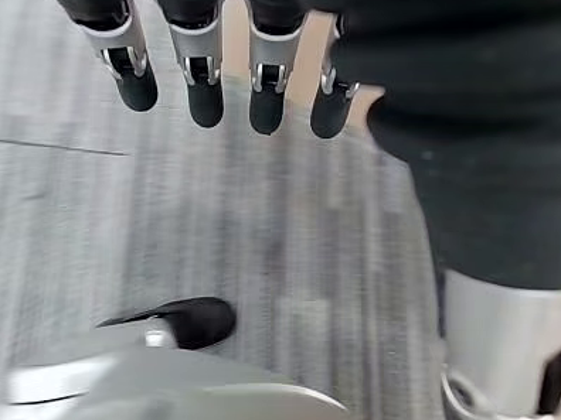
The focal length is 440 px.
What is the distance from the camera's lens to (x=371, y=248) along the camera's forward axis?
0.674 m

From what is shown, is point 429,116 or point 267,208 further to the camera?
point 267,208

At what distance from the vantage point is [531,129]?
0.056m

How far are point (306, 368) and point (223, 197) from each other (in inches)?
10.42

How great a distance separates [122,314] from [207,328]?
0.369 ft

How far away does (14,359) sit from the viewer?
0.504 m

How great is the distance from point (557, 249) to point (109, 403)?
0.580 feet

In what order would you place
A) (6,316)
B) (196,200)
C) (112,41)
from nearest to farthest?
(112,41) < (6,316) < (196,200)

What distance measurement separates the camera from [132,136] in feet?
2.045

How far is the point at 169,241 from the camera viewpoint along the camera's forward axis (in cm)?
59.6

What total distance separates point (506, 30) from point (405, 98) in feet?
0.052

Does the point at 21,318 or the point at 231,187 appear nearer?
the point at 21,318

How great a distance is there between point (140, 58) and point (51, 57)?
0.578 metres

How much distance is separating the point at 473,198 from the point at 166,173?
0.590 metres

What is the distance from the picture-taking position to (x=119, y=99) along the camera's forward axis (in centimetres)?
63.4

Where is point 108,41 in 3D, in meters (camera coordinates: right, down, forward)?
(-0.053, -0.051, 0.133)

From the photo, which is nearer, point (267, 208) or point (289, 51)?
point (289, 51)

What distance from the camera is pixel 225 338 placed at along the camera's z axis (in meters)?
0.581

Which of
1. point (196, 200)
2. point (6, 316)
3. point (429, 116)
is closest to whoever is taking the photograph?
point (429, 116)

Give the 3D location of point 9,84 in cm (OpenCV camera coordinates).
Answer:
(-38.1, -17.8, 59.7)

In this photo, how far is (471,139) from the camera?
0.197ft

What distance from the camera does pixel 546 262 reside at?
6.8 centimetres

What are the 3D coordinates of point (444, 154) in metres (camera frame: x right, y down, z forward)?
(0.022, -0.007, 0.063)
